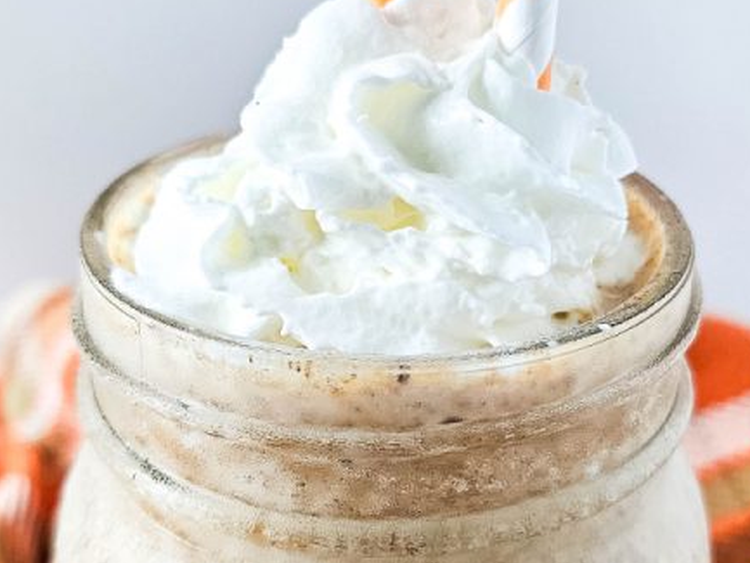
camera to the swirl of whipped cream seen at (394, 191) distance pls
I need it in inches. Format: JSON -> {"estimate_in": 11.1}
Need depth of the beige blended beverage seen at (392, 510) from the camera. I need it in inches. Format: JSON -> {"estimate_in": 10.9}
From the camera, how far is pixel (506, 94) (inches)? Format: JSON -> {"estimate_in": 11.2}
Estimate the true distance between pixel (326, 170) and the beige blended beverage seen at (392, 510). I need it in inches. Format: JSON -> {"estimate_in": 1.5}
